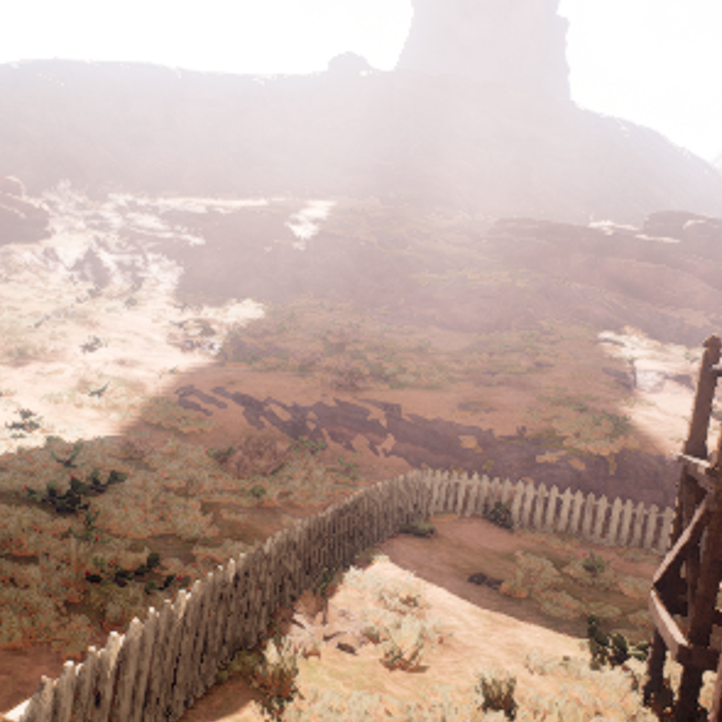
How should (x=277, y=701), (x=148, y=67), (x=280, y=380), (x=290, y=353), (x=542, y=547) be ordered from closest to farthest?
1. (x=277, y=701)
2. (x=542, y=547)
3. (x=280, y=380)
4. (x=290, y=353)
5. (x=148, y=67)

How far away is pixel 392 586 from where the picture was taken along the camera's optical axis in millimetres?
10015

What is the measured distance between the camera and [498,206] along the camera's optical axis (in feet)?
204

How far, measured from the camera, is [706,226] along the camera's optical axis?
159 ft

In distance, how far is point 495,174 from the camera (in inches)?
2613

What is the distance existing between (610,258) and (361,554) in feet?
119

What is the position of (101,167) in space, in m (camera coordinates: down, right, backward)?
(-15.05, -20.21, -58.81)

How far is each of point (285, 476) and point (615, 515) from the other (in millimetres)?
6773

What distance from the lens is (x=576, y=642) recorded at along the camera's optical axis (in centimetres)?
950

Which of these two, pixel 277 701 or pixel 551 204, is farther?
pixel 551 204

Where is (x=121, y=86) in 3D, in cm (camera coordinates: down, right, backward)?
(-2412, -2117, -6676)

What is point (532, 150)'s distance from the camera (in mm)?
70117

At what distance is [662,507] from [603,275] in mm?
27085

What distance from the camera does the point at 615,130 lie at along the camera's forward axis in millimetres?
75805

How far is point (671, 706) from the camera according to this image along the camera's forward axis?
300 inches

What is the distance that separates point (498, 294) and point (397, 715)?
34289 mm

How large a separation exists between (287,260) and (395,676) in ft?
128

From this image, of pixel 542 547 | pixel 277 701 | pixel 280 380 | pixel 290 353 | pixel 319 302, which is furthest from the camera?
pixel 319 302

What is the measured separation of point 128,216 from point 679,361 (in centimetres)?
3463

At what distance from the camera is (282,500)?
14.1m

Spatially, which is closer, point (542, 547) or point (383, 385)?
point (542, 547)

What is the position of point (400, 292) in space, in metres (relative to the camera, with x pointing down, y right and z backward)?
(-3.61, 1.87, -41.25)

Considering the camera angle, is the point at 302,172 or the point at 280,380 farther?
the point at 302,172
